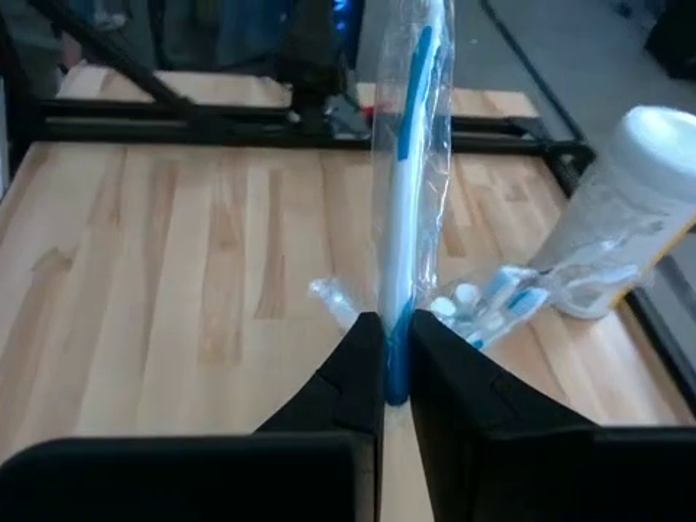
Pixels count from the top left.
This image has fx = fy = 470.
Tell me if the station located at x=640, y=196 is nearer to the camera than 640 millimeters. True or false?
true
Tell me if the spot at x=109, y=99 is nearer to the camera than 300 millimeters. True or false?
false
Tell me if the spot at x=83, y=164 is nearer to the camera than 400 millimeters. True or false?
false
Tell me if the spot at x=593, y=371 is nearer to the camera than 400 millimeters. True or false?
false
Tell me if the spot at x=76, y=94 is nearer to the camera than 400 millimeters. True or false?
false
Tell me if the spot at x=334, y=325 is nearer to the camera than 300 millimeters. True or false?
false
